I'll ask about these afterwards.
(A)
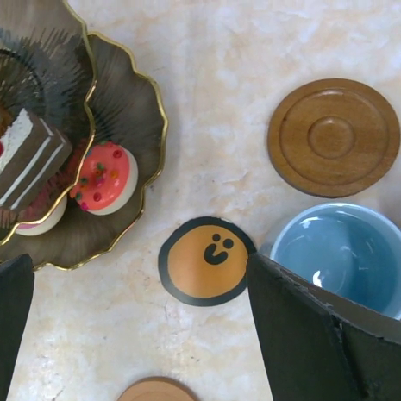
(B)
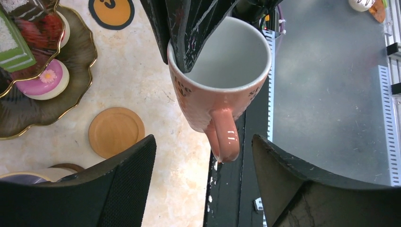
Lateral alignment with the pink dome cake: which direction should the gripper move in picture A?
left

